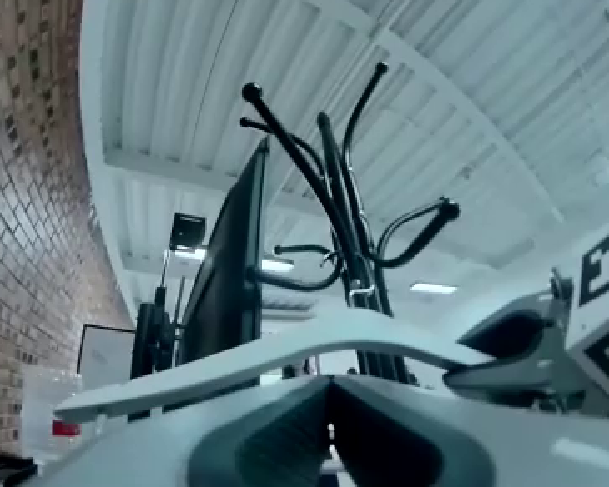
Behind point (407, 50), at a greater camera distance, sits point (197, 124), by 0.48 m.
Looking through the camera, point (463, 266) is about 3.92 m away.
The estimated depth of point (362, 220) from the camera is 0.32 m.
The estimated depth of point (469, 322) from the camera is 3.87 m.
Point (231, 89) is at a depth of 1.42 m.
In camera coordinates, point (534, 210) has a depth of 2.73 m.
